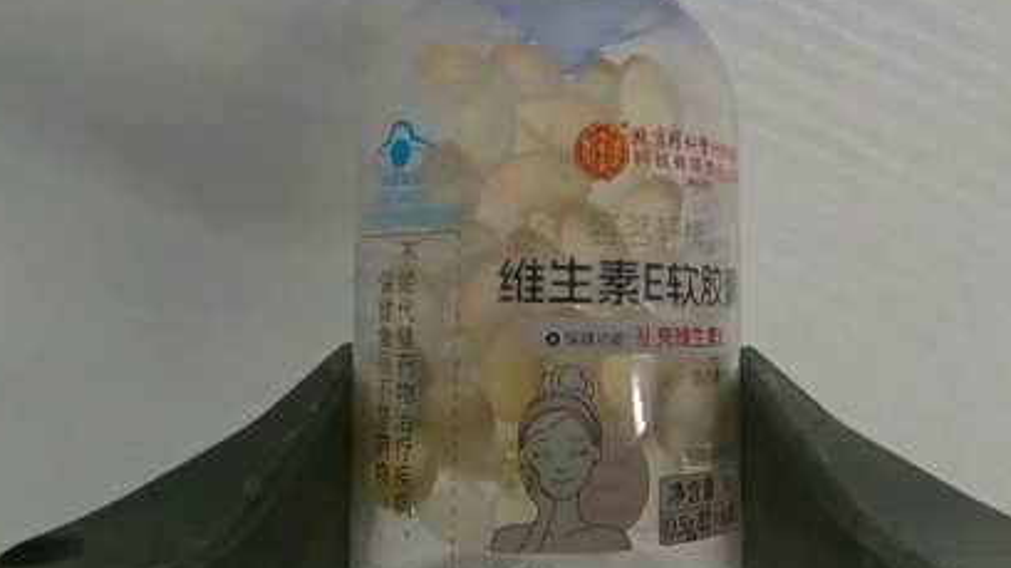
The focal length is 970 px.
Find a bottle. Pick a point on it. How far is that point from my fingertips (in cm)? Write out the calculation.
Where the fingertips would meet: pixel (556, 366), depth ~ 14.9 cm
Bottle: pixel (546, 484), depth ~ 10.4 cm
Forward = object depth - fingertip depth = 10.4 - 14.9 = -4.5 cm
Right of the fingertips ~ -0.1 cm
Down from the fingertips ~ 0.7 cm
Straight-line distance = sqrt(forward**2 + right**2 + down**2) = sqrt((-4.5)**2 + (-0.1)**2 + 0.7**2) = 4.6 cm
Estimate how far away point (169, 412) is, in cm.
20.7
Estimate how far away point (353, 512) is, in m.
0.116
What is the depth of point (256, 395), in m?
0.206
